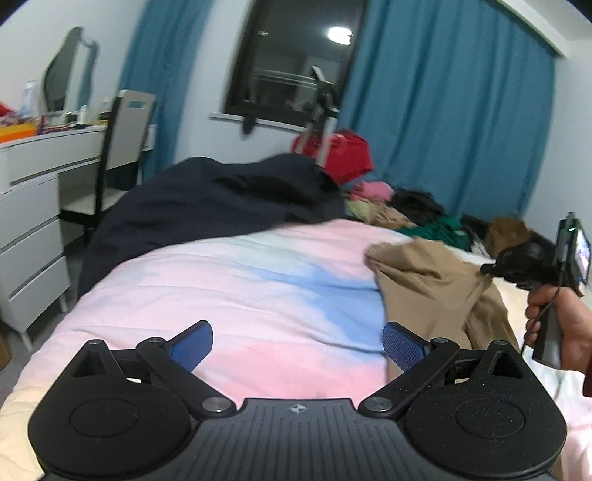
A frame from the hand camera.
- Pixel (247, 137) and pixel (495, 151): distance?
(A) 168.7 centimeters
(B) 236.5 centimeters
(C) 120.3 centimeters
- (A)
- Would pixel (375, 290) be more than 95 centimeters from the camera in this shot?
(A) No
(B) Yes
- (A)
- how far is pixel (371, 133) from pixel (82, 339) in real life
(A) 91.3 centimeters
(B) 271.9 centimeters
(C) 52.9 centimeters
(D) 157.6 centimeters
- (D)
